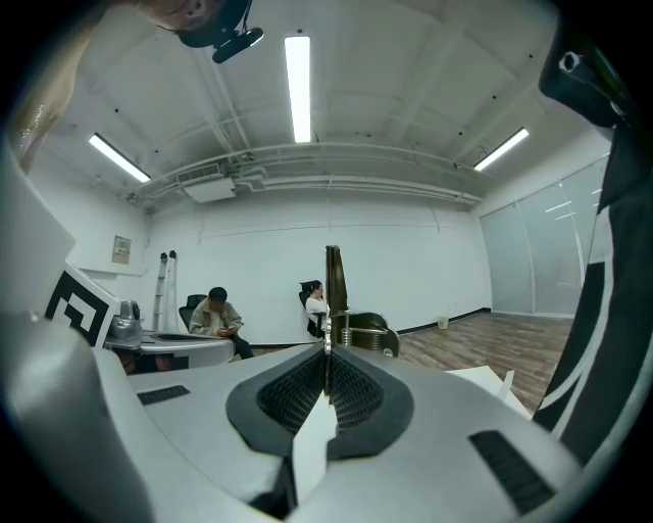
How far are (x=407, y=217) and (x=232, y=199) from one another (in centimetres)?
347.3

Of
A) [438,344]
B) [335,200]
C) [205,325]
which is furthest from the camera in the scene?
[335,200]

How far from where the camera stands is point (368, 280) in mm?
2608

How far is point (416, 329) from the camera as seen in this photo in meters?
2.588

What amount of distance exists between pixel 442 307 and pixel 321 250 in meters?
2.725

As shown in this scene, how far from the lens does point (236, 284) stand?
7.701ft

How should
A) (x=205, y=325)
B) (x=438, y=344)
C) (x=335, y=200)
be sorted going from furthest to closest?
1. (x=335, y=200)
2. (x=438, y=344)
3. (x=205, y=325)

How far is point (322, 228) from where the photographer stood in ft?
8.675

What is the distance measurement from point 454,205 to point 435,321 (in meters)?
2.821

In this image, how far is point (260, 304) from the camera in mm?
2353

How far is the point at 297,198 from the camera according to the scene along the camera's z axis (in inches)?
105.15

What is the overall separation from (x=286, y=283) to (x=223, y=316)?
3.727ft

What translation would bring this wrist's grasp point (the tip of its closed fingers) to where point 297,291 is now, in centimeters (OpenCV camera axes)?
(-46.6, 39.1, 234.2)

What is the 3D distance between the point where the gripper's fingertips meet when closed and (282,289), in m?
2.453

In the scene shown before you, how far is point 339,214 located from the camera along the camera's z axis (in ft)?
8.919

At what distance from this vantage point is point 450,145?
2232 mm

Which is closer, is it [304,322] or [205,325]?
[205,325]

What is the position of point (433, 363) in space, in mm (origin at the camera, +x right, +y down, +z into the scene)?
(1348, 1252, 1522)

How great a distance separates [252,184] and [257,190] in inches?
5.15

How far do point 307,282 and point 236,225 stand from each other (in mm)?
1653

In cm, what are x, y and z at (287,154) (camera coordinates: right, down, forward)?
(-64.1, -178.3, 216.0)

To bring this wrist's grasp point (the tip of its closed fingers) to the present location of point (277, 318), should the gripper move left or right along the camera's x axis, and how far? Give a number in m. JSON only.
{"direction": "left", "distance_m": 0.796}

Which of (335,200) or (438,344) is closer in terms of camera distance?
(438,344)

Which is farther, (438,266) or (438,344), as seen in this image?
(438,266)

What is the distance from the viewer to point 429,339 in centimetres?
217.7

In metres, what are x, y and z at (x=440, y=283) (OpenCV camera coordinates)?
(2.336, 0.394, 2.739)

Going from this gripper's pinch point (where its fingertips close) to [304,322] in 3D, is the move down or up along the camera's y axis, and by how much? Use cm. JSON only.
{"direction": "down", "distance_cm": 89.0}
